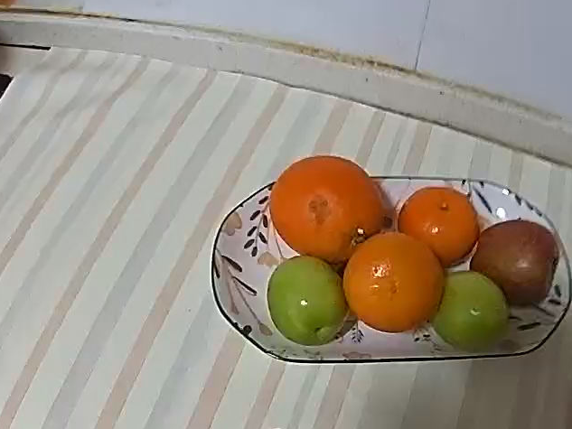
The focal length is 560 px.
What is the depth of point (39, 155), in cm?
48.2
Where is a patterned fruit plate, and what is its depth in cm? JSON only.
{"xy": [247, 244], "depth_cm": 42.4}
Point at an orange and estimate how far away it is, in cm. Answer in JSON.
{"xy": [392, 272], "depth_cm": 34.2}
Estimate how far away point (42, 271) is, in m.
0.424
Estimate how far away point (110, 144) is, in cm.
48.9
